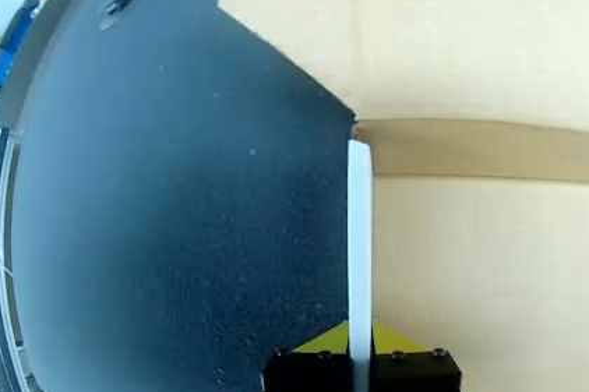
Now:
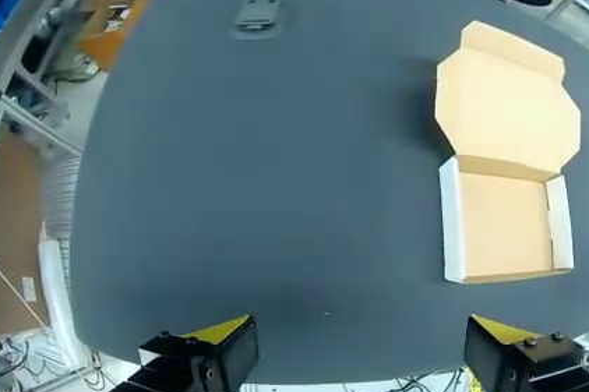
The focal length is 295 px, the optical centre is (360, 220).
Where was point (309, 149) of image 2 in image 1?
[114, 177]
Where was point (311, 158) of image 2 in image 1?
[116, 192]
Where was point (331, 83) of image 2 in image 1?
[166, 40]
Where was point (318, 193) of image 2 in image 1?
[121, 259]
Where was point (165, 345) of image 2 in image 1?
on the gripper
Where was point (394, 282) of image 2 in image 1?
out of view
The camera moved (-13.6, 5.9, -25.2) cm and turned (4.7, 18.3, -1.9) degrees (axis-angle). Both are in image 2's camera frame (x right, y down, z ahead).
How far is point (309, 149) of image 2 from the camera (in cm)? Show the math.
Same point in image 1: (114, 177)
Lens distortion: too large to triangulate
Estimated depth ≈ 33.8 cm
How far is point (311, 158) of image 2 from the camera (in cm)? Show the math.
Same point in image 1: (116, 192)
Lens distortion: too large to triangulate
Estimated depth ≈ 33.7 cm
